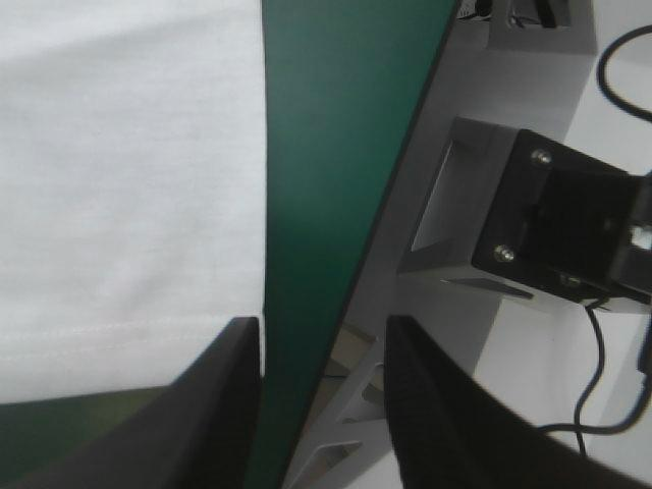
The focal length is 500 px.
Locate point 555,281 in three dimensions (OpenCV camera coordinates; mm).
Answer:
(109, 29, 236)

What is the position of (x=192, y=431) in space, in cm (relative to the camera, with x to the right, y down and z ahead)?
(-1.8, 3.0, 7.2)

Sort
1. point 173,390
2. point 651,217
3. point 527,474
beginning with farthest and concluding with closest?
1. point 651,217
2. point 173,390
3. point 527,474

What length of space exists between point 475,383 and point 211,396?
4.5 cm

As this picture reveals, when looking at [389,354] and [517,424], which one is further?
[389,354]

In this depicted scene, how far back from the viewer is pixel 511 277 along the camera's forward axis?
0.235 meters

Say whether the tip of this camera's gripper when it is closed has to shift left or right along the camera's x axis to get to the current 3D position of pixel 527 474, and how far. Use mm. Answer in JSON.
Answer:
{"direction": "right", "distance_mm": 23}

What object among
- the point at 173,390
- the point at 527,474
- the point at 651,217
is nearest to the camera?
the point at 527,474

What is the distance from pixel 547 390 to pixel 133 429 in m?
0.361

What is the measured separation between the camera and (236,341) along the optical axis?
101mm

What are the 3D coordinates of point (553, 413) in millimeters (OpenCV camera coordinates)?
(168, 141, 370)

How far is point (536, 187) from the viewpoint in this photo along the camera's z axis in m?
0.237

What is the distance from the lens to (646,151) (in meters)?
0.376

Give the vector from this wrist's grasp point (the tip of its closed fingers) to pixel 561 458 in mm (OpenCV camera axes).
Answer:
(29, -1, -55)

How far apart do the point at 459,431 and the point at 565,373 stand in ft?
1.127

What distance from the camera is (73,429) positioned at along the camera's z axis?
16.2 cm

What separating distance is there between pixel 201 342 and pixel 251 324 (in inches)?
2.51

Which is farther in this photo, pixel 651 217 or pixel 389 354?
pixel 651 217

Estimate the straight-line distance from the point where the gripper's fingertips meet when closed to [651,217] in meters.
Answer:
0.136

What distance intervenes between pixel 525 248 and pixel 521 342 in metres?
0.150

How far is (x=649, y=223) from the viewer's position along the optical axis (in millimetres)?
182

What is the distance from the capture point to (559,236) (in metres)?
0.215

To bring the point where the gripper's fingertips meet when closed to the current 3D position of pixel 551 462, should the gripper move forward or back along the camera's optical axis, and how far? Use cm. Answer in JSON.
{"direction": "back", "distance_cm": 5.6}

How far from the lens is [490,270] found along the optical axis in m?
0.235

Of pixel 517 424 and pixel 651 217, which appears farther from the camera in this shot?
pixel 651 217

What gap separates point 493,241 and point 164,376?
154 mm

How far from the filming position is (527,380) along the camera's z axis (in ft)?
1.181
